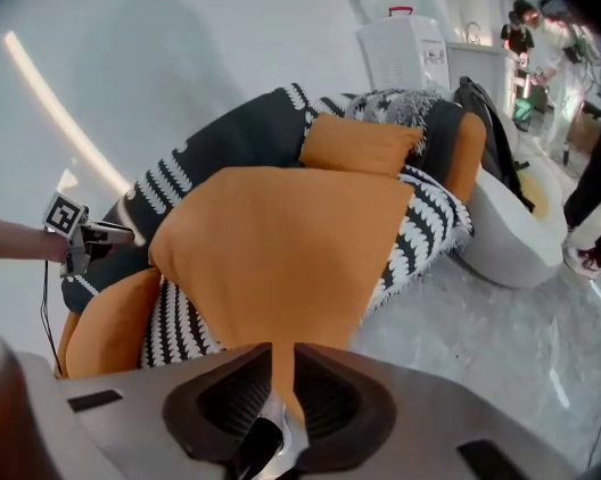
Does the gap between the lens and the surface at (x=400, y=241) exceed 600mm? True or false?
False
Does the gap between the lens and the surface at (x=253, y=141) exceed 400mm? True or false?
True
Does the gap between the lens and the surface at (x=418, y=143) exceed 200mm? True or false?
True
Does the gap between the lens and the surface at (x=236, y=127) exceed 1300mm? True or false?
False
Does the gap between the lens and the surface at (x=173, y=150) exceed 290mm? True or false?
True
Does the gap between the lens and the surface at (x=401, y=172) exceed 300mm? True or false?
True
